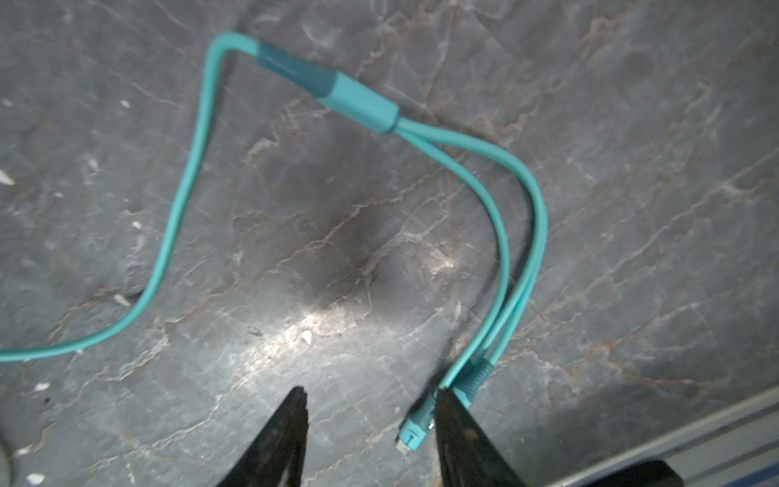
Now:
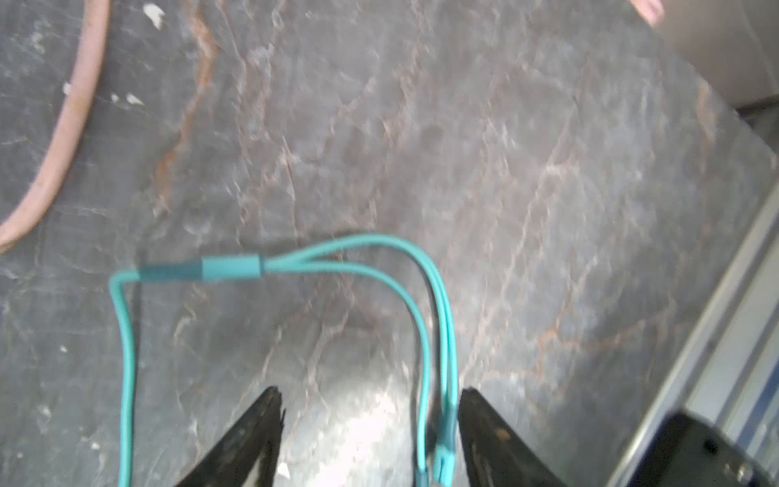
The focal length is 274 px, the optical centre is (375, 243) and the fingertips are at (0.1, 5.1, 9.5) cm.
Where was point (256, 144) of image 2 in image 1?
out of view
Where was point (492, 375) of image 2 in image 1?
[530, 355]
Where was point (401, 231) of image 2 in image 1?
[534, 168]
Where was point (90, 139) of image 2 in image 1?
out of view
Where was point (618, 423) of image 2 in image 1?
[605, 444]
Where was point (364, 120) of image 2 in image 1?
[574, 1]
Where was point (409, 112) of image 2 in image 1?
[632, 22]
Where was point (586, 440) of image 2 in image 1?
[571, 443]
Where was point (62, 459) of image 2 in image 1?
[101, 220]
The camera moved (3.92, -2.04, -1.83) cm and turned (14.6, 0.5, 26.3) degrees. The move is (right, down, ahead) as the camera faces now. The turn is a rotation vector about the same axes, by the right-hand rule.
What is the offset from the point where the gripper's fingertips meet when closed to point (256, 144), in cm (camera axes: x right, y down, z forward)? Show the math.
Match in image 1: out of view, so can't triangulate
Depth ≈ 13.1 cm
Right of the camera ≈ -5.7 cm
Down from the camera ≈ -4.4 cm
From the fingertips = (right, down, depth) − fingertips = (-5.7, -4.4, 13.1) − (0.1, 5.1, 9.5) = (-5.8, -9.5, 3.6) cm
Between the fingers? no
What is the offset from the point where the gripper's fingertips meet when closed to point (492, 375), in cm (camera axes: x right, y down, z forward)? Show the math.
Match in image 1: (530, 355)
Lens distortion: small
Corrected for the turn = (530, 355) rotated by (-14.6, -0.5, -26.3) degrees = (597, 349)
Disparity in x = 597 − 492 = 105 px
Pixels from centre = 597 − 375 = 222 px
Depth = (focal length × move right − pixels from centre × move ahead) ÷ disparity = (274 × 3.92 − 222 × (-1.83)) ÷ 105 = (1074.08 − (-406.26)) ÷ 105 = 1480.34 ÷ 105 = 14.1 cm
Right of the camera ≈ 6.1 cm
Down from the camera ≈ 6.3 cm
From the fingertips = (right, down, depth) − fingertips = (6.1, 6.3, 14.1) − (0.1, 5.1, 9.5) = (6.0, 1.2, 4.6) cm
Between the fingers? no
